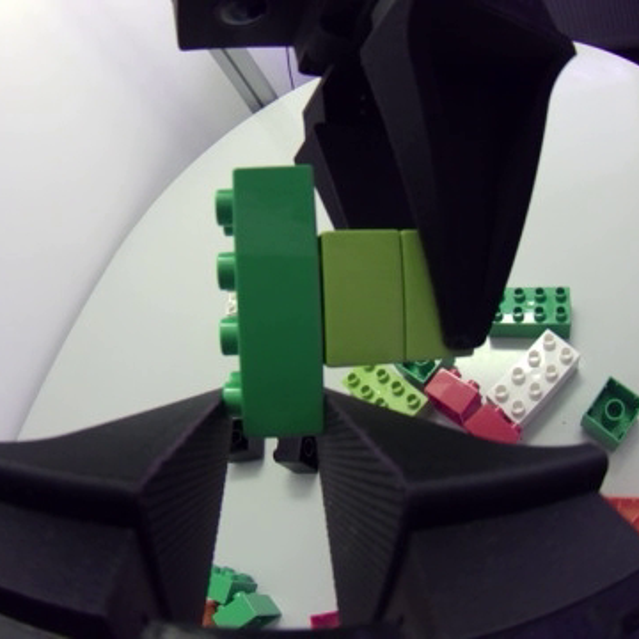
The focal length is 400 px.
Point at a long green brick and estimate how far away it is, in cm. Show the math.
Pixel: (272, 268)
Edges: (266, 170), (274, 436)
Size in pixels = sqrt((274 - 266)^2 + (436 - 170)^2) = 266 px
True size: about 7.1 cm
Depth = focal length * true size / size in pixels = 400 * 7.1 / 266 = 10.7 cm
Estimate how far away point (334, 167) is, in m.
0.124
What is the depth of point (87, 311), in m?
0.666
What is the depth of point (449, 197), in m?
0.078
